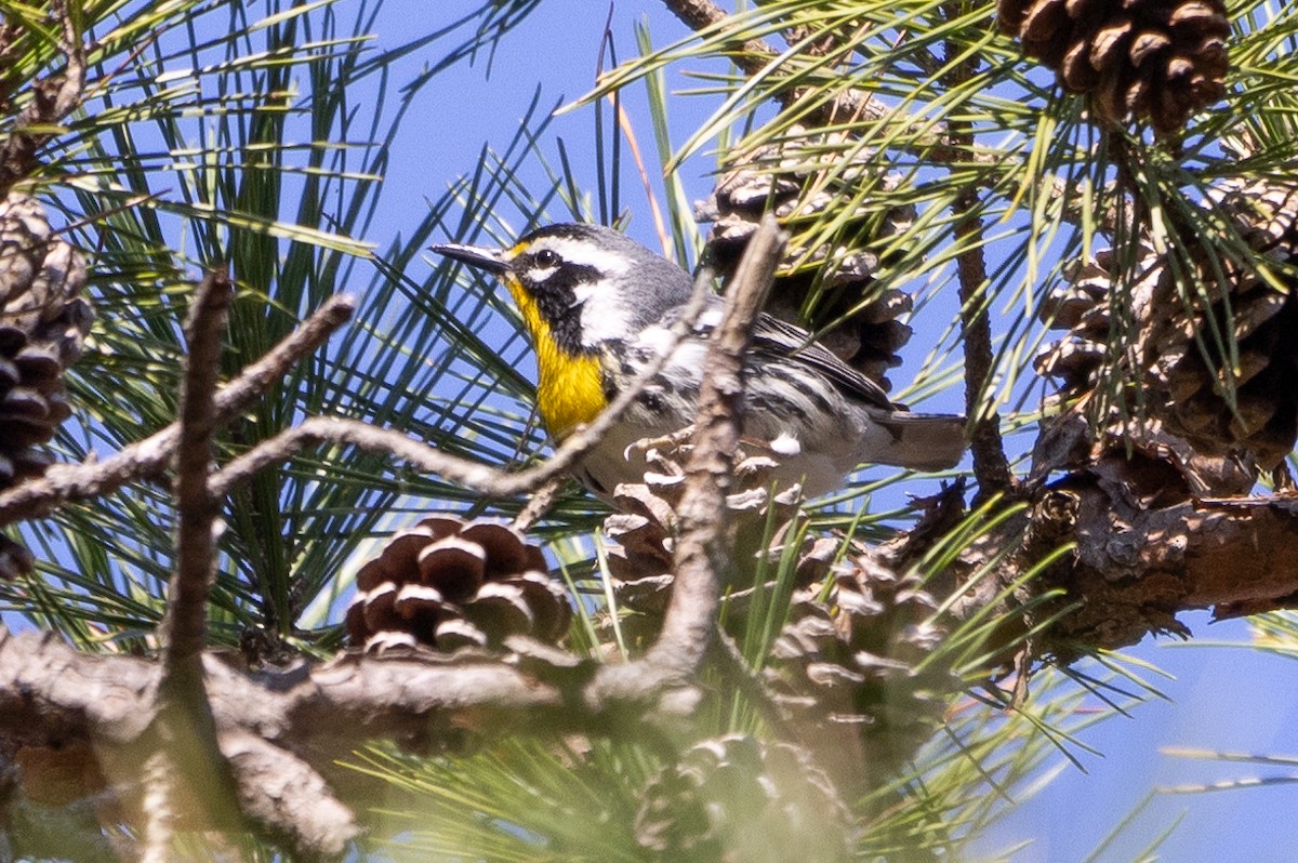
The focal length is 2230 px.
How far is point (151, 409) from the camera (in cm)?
42.8
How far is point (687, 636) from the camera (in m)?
0.32
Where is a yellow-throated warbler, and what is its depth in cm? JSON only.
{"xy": [631, 326], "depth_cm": 57.8}
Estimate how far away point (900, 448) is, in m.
0.58
